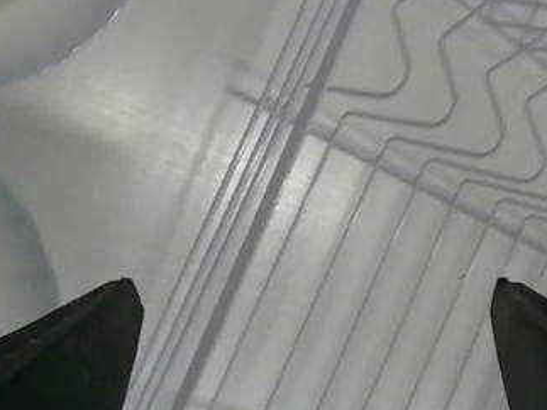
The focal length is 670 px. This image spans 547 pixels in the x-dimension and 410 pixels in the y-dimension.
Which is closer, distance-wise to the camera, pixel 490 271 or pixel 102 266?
pixel 102 266

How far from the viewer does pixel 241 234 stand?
1.162ft

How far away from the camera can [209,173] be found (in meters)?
0.34

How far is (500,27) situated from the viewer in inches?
15.54

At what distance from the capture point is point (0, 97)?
0.30 m

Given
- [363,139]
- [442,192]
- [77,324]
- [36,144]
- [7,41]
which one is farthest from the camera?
[442,192]

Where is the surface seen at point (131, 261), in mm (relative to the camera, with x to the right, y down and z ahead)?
(-69, 28, 334)

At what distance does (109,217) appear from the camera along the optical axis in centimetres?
32.6

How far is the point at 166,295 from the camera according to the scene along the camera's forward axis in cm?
34.4

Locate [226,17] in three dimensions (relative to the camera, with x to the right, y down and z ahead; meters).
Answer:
(-0.023, -0.092, 0.331)

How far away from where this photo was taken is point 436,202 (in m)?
0.40

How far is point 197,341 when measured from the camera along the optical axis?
0.35 m

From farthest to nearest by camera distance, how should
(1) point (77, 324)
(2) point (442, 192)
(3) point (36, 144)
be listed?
(2) point (442, 192) > (3) point (36, 144) > (1) point (77, 324)

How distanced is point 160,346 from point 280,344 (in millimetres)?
68

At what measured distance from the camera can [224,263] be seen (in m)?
0.35

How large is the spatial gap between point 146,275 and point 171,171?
5.3cm

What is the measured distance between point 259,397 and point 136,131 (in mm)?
163

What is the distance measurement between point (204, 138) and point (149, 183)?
35 millimetres

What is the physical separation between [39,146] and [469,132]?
244 millimetres

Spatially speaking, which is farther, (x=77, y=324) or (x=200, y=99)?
(x=200, y=99)

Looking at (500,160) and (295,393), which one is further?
(500,160)

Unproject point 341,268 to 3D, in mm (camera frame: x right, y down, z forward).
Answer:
(40, 37, 382)

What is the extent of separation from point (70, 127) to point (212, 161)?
0.227 feet
